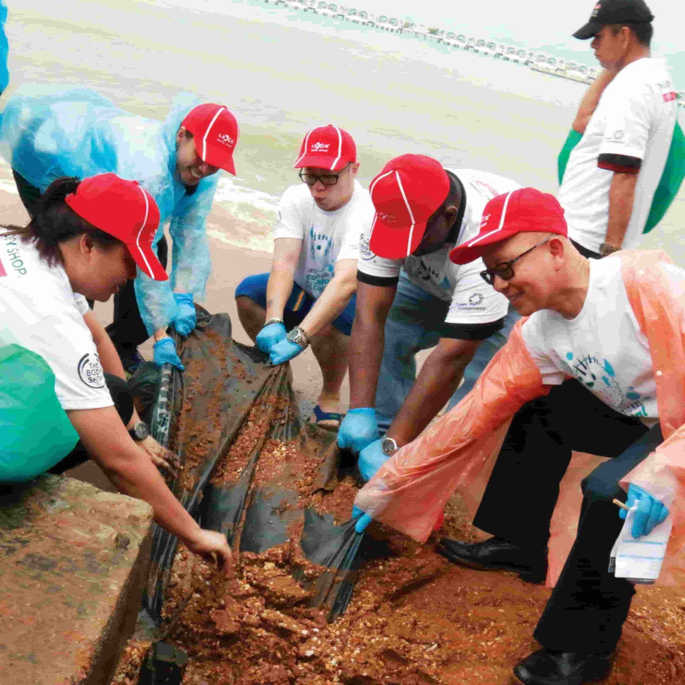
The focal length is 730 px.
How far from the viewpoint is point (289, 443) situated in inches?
100

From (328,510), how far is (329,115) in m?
8.68

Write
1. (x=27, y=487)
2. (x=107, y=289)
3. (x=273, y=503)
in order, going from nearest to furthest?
(x=27, y=487), (x=107, y=289), (x=273, y=503)

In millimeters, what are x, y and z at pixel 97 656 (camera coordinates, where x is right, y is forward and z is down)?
(-439, 1301, 561)

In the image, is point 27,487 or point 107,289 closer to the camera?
point 27,487

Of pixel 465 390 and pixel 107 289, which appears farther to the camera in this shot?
pixel 465 390

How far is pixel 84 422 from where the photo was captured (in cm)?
173

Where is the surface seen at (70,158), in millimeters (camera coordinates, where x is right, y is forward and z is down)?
(-1138, 3037, -771)

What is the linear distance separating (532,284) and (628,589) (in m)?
0.79

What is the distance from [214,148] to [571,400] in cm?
161

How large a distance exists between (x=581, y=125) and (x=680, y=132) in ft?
1.49

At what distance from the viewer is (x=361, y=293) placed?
2.68m

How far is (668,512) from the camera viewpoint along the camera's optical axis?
1588mm

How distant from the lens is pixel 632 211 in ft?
9.23

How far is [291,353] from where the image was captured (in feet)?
9.16

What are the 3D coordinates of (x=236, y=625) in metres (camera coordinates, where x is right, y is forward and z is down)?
(-0.29, 1.98, 0.77)

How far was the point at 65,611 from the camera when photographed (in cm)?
133

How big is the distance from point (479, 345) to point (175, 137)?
4.74 feet

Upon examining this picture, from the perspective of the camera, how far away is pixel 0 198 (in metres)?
5.00

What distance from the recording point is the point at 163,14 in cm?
1862

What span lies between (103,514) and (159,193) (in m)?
1.50

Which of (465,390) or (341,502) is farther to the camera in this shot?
(465,390)

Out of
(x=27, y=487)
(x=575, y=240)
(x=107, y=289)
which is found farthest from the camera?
(x=575, y=240)
